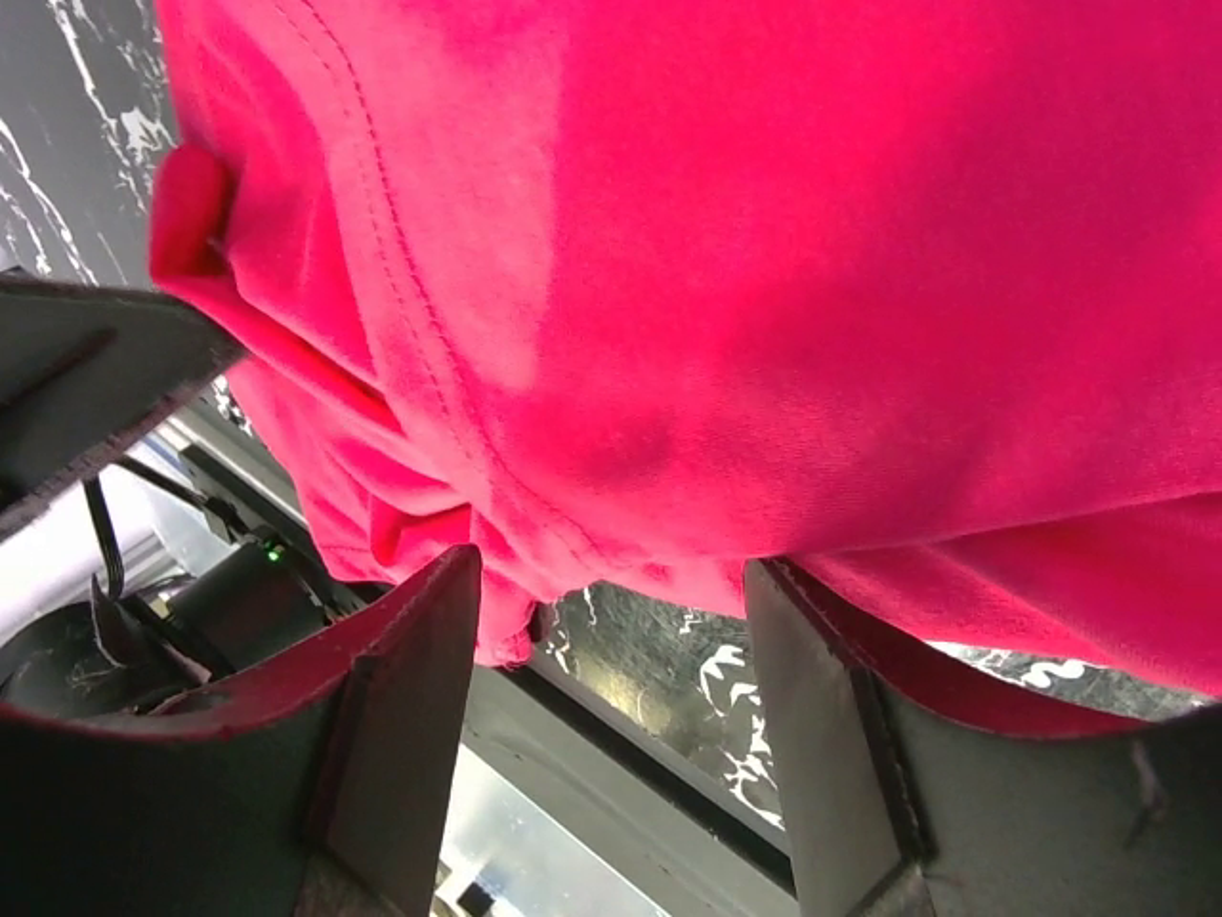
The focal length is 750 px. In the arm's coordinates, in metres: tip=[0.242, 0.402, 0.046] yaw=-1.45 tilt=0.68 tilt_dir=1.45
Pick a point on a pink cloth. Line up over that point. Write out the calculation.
Pink cloth: pixel (642, 295)
Where the gripper would land: (623, 550)
Gap right in the image ≈ 0.001 m
Gap up in the image ≈ 0.055 m
Image right, in the arm's axes = (cos(yaw), sin(yaw)) = (cos(-1.45), sin(-1.45)) = (0.121, -0.993)
Image up, in the arm's axes = (-sin(yaw), cos(yaw)) = (0.993, 0.121)
Move = gap right * image right + gap up * image up = 0.001 * (0.121, -0.993) + 0.055 * (0.993, 0.121) = (0.055, 0.006) m
Target = tip + move = (0.242, 0.402) + (0.055, 0.006) = (0.297, 0.408) m
Distance to move = sqrt(0.055^2 + 0.006^2) = 0.055 m
Lined up before the move (within 0.02 m)? 0.055 >= 0.02, so no
